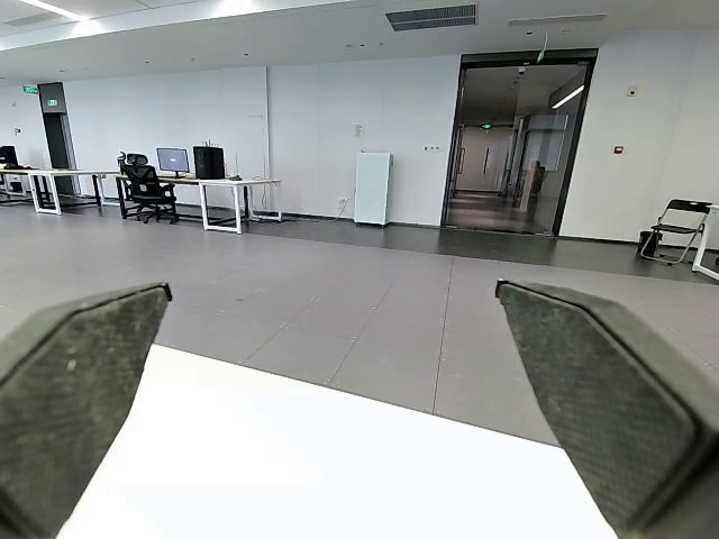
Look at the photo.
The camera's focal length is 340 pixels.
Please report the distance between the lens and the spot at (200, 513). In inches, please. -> About 12.3 inches from the camera.
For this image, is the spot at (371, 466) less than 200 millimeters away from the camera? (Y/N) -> N.
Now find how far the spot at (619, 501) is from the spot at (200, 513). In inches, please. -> My estimate is 13.9 inches.
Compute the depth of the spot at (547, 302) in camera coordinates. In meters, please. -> That's 0.085 meters.
